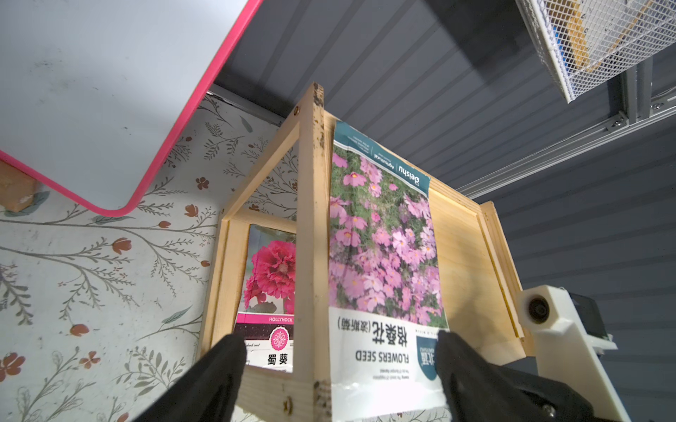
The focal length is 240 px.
- required lateral move for the pink-framed whiteboard at (109, 69): left
- the pink-framed whiteboard at (109, 69) vertical alignment error from the tool axis, hand camera (cm; positive means down): -9.6
- the pink-framed whiteboard at (109, 69) distance to camera (cm): 16.1
